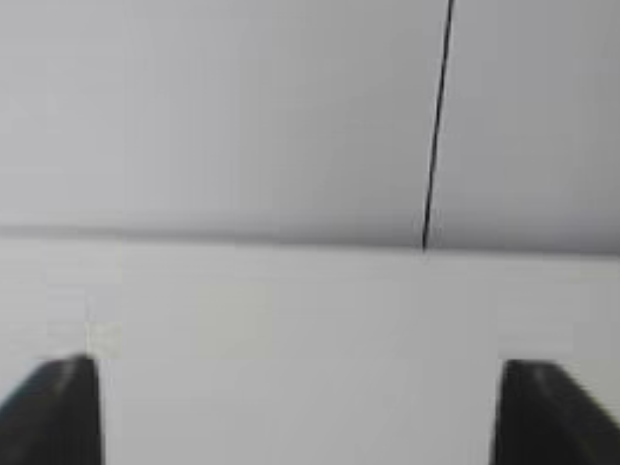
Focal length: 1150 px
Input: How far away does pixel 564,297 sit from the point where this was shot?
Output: 53.8 cm
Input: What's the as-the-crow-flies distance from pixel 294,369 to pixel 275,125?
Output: 15.0 cm
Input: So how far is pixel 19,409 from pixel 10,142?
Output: 49.7 cm
